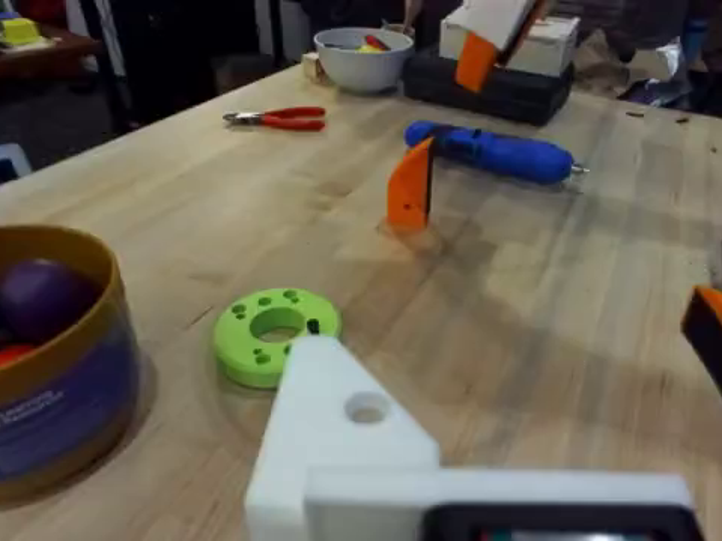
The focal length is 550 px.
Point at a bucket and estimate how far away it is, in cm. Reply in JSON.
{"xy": [45, 408], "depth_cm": 26.5}
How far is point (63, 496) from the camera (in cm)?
29.6
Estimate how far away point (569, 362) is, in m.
0.400
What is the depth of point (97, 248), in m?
0.323
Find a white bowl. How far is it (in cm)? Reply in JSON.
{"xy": [364, 72], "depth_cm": 81.8}
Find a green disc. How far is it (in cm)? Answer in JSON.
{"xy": [274, 308], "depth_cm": 40.0}
